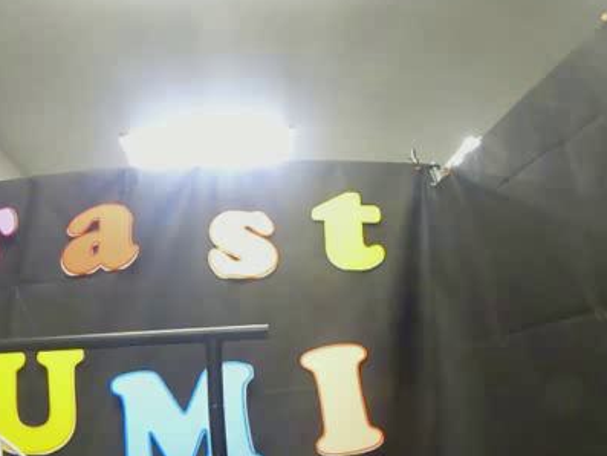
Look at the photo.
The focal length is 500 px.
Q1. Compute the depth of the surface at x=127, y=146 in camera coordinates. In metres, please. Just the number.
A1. 3.57

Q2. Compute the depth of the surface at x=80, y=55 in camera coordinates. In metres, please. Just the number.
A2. 2.62

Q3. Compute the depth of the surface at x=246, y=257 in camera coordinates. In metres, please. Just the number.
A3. 1.42

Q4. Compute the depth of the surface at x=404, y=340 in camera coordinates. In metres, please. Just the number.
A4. 1.30

